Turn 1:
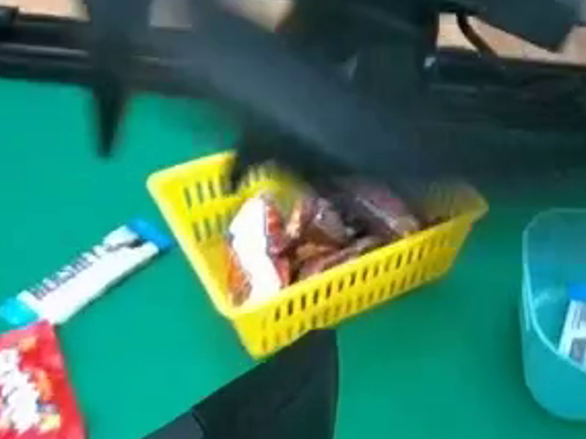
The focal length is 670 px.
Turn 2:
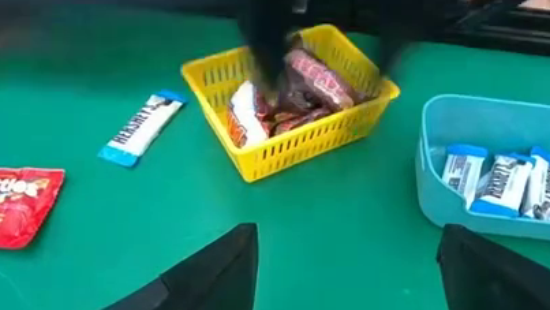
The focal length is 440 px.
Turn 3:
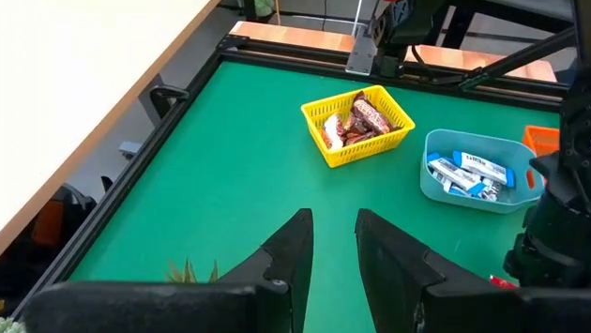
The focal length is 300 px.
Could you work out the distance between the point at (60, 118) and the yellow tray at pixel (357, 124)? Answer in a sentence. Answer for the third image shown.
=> My estimate is 515 mm.
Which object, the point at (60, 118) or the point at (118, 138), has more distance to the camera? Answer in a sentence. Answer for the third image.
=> That's the point at (118, 138).
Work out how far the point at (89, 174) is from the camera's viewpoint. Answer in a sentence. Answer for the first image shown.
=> The camera is 462 mm from the point at (89, 174).
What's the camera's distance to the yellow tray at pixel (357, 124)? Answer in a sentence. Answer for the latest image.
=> Its depth is about 486 mm.
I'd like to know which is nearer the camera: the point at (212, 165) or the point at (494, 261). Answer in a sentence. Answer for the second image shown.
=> The nearer one is the point at (494, 261).
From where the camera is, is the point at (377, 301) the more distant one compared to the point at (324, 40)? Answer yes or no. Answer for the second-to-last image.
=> No.
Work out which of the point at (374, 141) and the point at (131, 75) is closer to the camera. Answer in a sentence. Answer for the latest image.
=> It's the point at (374, 141).
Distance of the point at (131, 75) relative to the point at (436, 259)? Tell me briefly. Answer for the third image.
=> Just about 682 mm.
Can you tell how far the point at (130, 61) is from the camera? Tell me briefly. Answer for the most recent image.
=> 638 mm, roughly.
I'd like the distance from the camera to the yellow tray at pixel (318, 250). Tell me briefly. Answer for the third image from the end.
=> Approximately 363 mm.
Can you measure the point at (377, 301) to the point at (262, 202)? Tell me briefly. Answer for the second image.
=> Just about 115 mm.
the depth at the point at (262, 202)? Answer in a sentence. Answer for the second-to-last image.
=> The point at (262, 202) sits about 352 mm away.
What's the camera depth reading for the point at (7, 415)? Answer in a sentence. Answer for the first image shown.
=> The point at (7, 415) sits about 322 mm away.
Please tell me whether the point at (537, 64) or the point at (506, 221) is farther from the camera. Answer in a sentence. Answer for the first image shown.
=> The point at (537, 64) is farther.
